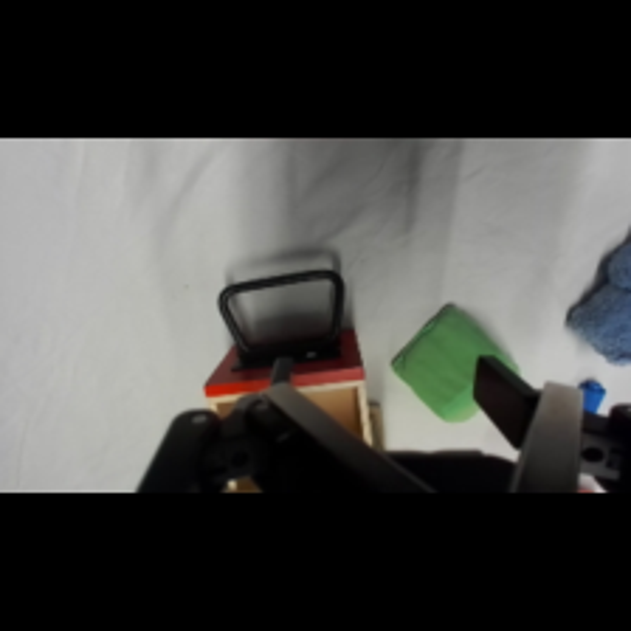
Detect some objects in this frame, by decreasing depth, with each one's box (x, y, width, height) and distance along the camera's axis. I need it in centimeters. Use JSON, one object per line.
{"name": "small blue object", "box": [580, 380, 26, 34], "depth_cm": 33.6}
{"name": "green cloth block", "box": [392, 304, 126, 119], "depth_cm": 31.0}
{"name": "blue cloth", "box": [569, 245, 62, 121], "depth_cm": 28.7}

